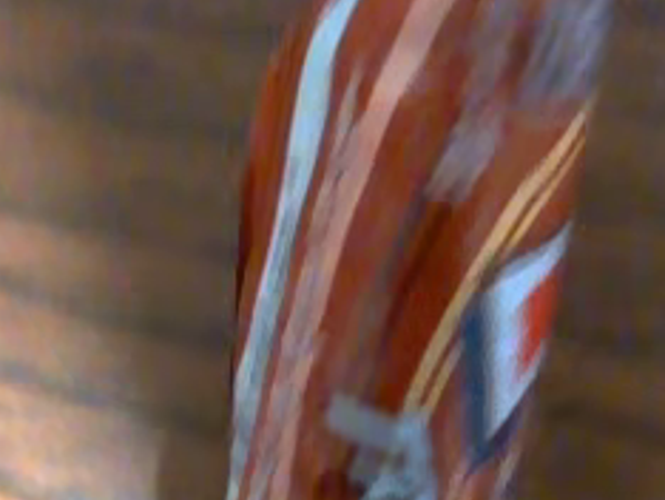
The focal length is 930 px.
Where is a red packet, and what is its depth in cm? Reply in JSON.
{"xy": [416, 137], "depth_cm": 6.0}
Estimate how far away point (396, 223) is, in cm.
6.1
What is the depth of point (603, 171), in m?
0.09
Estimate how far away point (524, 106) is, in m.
0.06
